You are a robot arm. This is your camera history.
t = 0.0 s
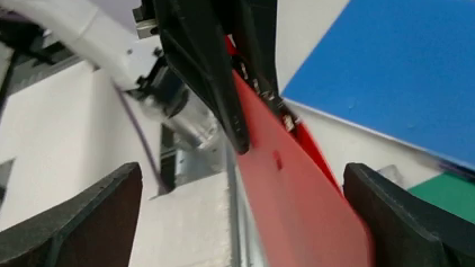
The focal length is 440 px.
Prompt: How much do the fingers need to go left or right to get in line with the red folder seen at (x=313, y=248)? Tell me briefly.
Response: It's 1.1 inches to the right.

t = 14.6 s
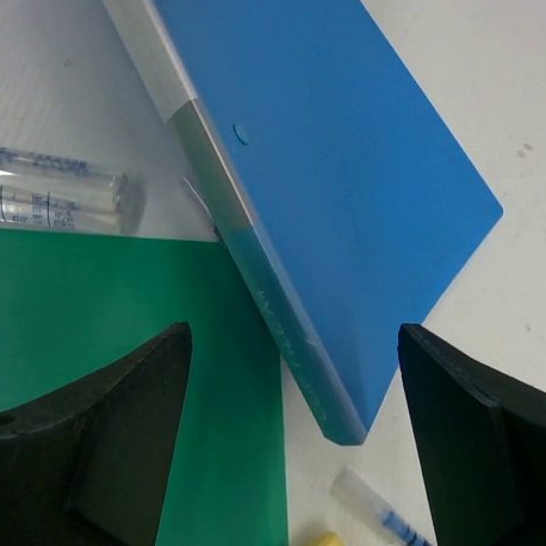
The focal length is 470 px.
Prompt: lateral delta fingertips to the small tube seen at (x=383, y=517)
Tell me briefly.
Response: 1.8 inches to the right, approximately.

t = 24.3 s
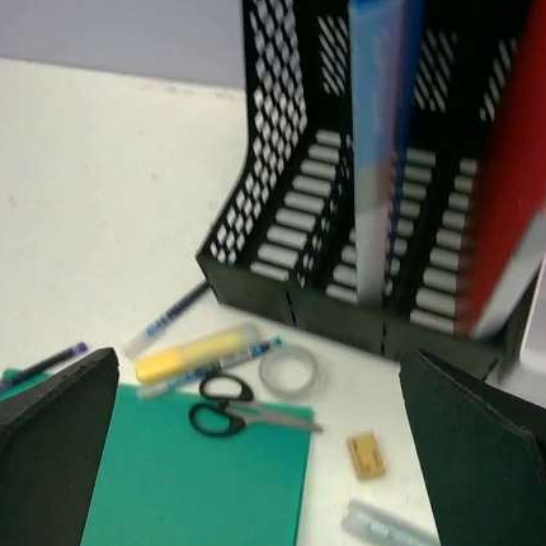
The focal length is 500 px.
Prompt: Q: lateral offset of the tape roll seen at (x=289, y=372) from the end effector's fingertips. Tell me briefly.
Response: Estimate: 1.0 inches to the right.

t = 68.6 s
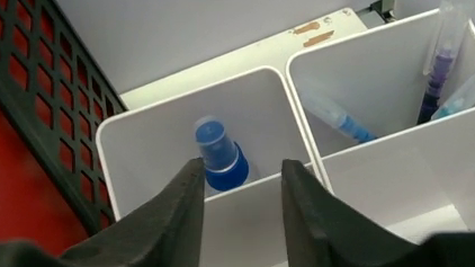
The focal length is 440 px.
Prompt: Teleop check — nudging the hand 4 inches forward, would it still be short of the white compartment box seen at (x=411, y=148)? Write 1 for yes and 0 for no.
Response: 0

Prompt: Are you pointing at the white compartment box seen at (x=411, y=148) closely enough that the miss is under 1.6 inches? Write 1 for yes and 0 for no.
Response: 0

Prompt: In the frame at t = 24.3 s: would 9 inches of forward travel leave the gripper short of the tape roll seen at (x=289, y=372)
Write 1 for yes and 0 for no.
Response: 0

